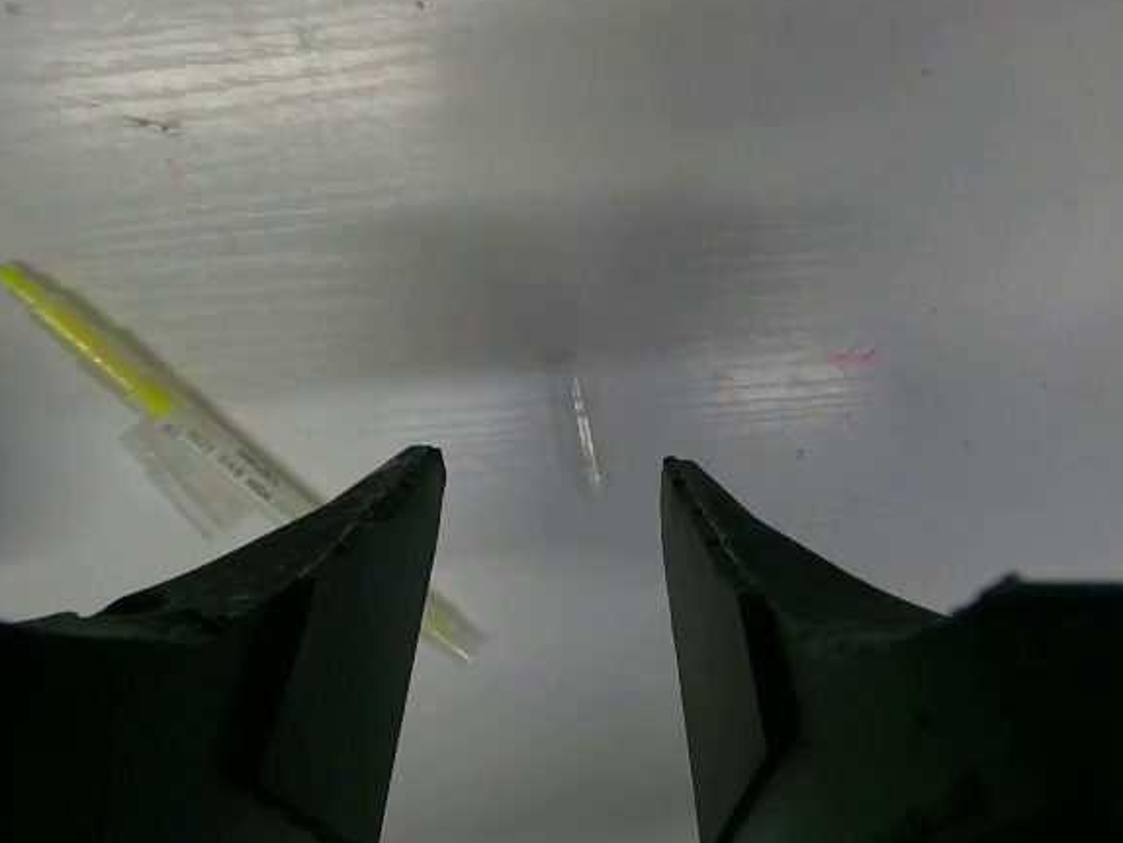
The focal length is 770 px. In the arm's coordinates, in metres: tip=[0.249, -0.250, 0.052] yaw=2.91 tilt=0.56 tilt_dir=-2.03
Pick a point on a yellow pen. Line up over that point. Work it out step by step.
Yellow pen: at (179, 427)
Going straight down, the gripper lands at: (530, 396)
Error right in the image: about -0.083 m
Error up in the image: about -0.005 m
Image right, in the arm's axes = (cos(yaw), sin(yaw)) = (cos(2.91), sin(2.91)) = (-0.973, 0.230)
Image up, in the arm's axes = (-sin(yaw), cos(yaw)) = (-0.230, -0.973)
Move = error right * image right + error up * image up = -0.083 * (-0.973, 0.230) + (-0.005) * (-0.230, -0.973) = (0.082, -0.014) m
Goal = tip + move = (0.249, -0.250) + (0.082, -0.014) = (0.331, -0.264) m
Distance to move = sqrt(0.082^2 + (-0.014)^2) = 0.083 m
Lined up already (within 0.02 m)? 0.083 >= 0.02, so no
